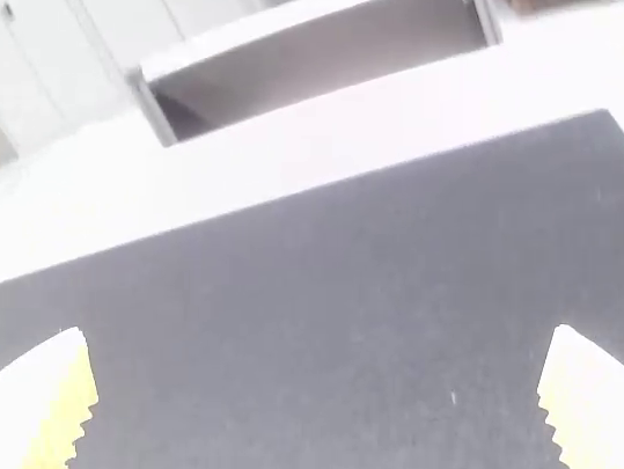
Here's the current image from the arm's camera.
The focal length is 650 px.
pixel (336, 262) camera range (cm):
66.1
pixel (349, 137) z distance from camera (cm):
86.0
distance from camera to pixel (68, 53) (cm):
339.9
Euclidean distance pixel (361, 357) to pixel (336, 262) (cm):
13.9
depth to pixel (219, 83) (cm):
135.4
